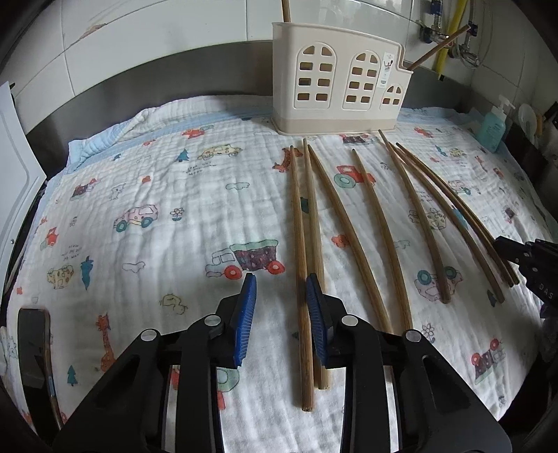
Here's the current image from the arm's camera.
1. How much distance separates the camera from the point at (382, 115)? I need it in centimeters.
25.1 centimeters.
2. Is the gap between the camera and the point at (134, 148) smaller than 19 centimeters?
no
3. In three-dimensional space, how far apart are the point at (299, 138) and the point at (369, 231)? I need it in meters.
Just about 0.146 meters.
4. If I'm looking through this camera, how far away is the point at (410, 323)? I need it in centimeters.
Maybe 11.5 centimeters.
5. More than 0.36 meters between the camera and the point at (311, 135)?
no
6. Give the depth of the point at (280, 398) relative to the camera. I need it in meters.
It's about 0.092 meters away.
